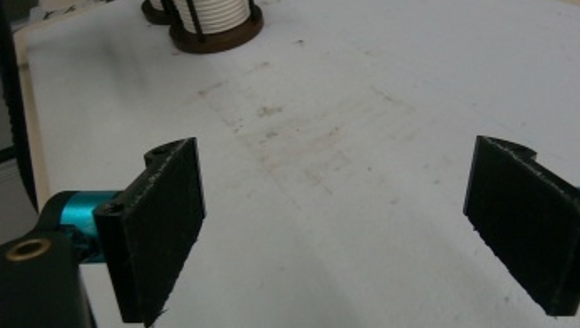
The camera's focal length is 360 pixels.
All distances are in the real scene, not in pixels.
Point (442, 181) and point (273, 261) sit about 11.9 cm from each other.
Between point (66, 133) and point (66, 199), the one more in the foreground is point (66, 199).
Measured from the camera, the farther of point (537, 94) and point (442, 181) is point (537, 94).
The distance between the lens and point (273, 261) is 20.8 cm.
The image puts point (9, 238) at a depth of 117.0 cm.
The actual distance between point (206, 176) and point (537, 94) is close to 26.0 cm.
